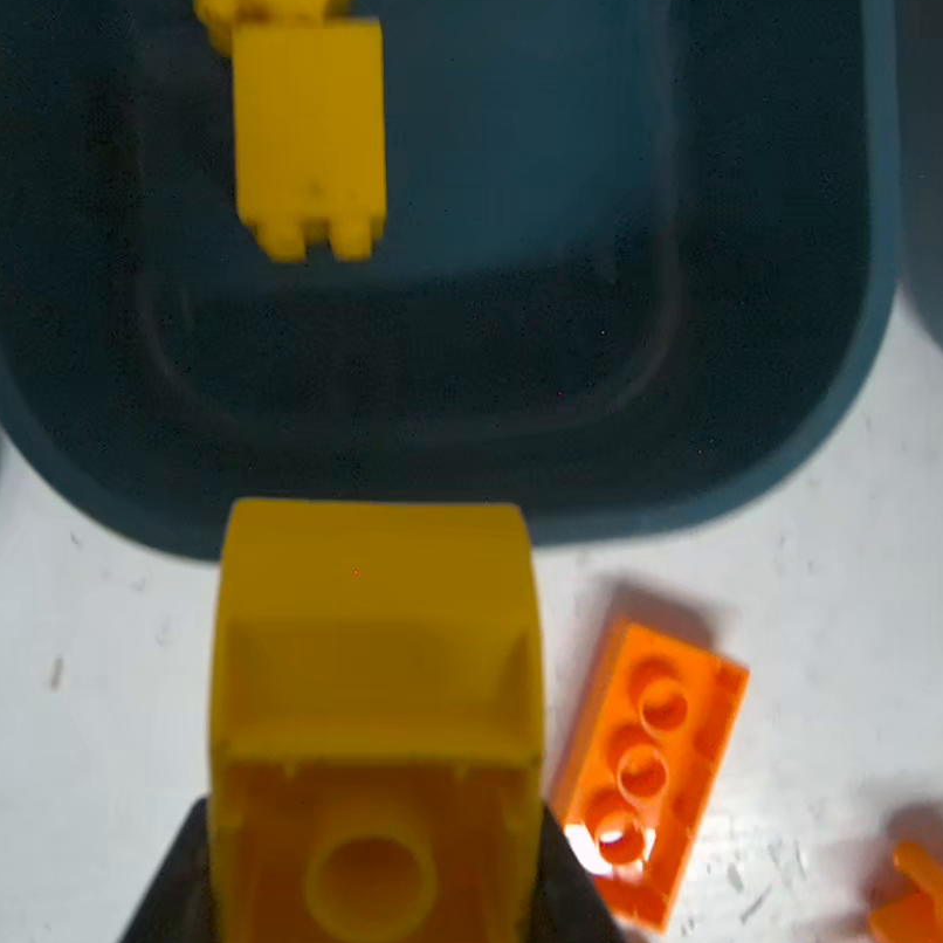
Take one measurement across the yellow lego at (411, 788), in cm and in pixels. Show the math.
Real size ~ 3.1 cm
Endpoints: (211, 788), (539, 788)
Size in the image = 539 - 211 = 328 px
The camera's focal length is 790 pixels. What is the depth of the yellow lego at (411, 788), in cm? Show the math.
Depth = focal length * real size / size in the image = 790 * 3.1 / 328 = 7.5 cm
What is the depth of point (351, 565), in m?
0.081
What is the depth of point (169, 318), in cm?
19.7
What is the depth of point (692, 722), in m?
0.196
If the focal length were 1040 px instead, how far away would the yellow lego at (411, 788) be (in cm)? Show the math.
Depth = focal length * real size / size in the image = 1040 * 3.1 / 328 = 9.8 cm
